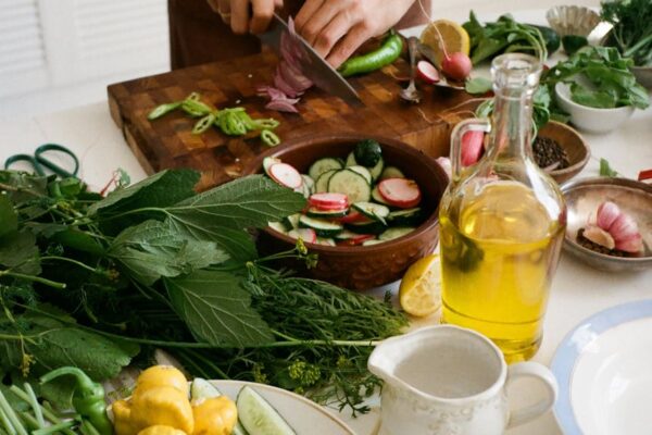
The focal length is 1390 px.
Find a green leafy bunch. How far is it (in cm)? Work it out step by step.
Position in the image: (599, 78)
Edge pixels: (550, 69), (647, 91)
Apparent size = √((647 - 550)² + (91 - 69)²) = 99 px
Actual size ≈ 12.8 cm
Distance = focal length × actual size / apparent size = 1390 × 12.8 / 99 = 179.7 cm
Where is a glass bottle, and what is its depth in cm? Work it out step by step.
Position in the image: (502, 221)
Edge pixels: (506, 358), (509, 53)
Apparent size = √((509 - 506)² + (358 - 53)²) = 305 px
Actual size ≈ 29.5 cm
Distance = focal length × actual size / apparent size = 1390 × 29.5 / 305 = 134.4 cm
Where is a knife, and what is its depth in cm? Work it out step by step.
Position in the image: (312, 63)
Edge pixels: (270, 26), (361, 104)
Apparent size = √((361 - 270)² + (104 - 26)²) = 120 px
Actual size ≈ 15.4 cm
Distance = focal length × actual size / apparent size = 1390 × 15.4 / 120 = 178.4 cm
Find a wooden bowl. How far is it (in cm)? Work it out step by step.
Position in the image: (365, 257)
Edge pixels: (270, 150), (426, 255)
Apparent size = √((426 - 270)² + (255 - 150)²) = 188 px
Actual size ≈ 19.7 cm
Distance = focal length × actual size / apparent size = 1390 × 19.7 / 188 = 145.7 cm
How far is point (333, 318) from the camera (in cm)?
139.0
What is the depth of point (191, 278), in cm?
135.6
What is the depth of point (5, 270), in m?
1.36
